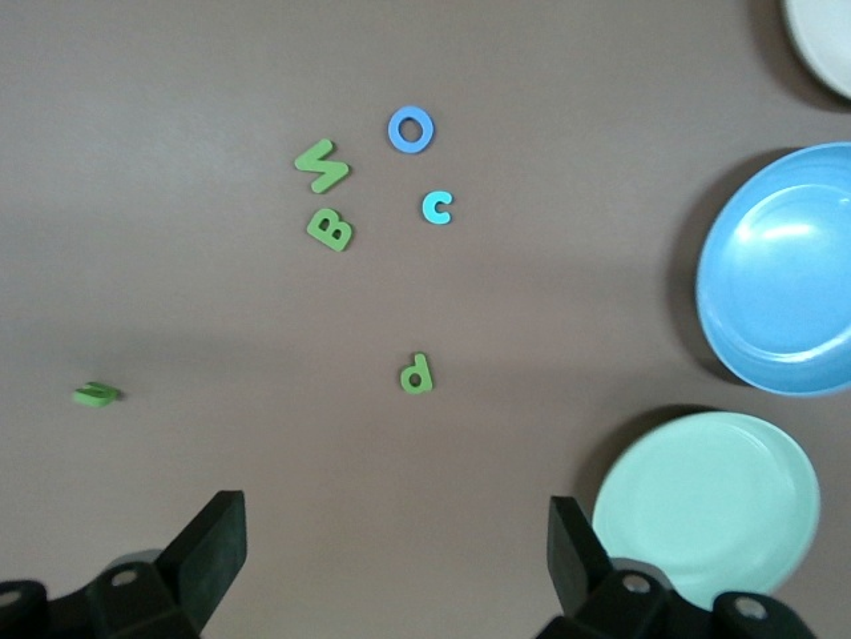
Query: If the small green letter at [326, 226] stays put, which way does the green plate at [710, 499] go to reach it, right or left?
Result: left
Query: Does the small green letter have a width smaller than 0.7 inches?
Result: no
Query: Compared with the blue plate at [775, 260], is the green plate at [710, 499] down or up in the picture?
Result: down
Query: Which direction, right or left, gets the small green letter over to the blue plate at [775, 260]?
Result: right
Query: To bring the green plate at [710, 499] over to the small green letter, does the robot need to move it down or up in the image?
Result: up
